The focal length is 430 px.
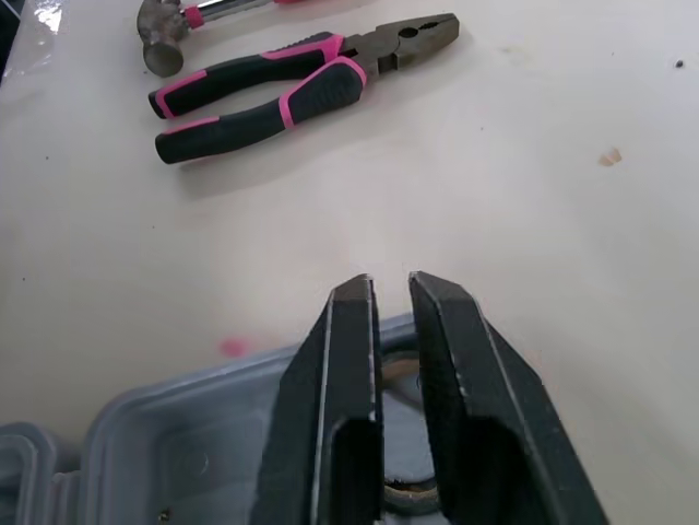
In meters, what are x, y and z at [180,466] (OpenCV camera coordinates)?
(-0.050, 0.060, 0.125)

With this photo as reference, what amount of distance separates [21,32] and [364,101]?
0.802ft

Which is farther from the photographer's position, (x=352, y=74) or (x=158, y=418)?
(x=352, y=74)

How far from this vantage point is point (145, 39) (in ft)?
0.72

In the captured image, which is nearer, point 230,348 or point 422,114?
point 230,348

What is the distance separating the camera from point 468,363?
65 millimetres

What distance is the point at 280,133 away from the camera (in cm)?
19.0

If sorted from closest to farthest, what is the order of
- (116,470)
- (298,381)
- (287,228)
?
(298,381), (116,470), (287,228)

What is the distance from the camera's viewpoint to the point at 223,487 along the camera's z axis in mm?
120

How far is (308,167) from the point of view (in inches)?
7.06

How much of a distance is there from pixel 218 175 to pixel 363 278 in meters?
0.12

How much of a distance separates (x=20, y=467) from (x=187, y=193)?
11.0 centimetres

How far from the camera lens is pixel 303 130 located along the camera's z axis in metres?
0.19

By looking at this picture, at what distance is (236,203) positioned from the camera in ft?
0.57

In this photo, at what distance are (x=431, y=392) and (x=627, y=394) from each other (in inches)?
3.09

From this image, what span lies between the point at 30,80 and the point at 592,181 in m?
0.29

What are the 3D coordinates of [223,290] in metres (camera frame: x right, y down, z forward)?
(-0.046, 0.010, 0.155)

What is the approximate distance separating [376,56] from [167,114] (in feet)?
0.35

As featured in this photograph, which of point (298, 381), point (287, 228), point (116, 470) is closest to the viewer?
point (298, 381)

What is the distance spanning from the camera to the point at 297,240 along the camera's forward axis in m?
0.16

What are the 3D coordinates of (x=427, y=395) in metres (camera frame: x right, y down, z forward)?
(0.014, 0.024, 0.078)

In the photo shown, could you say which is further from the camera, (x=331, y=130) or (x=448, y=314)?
(x=331, y=130)

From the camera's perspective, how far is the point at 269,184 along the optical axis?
0.583 feet
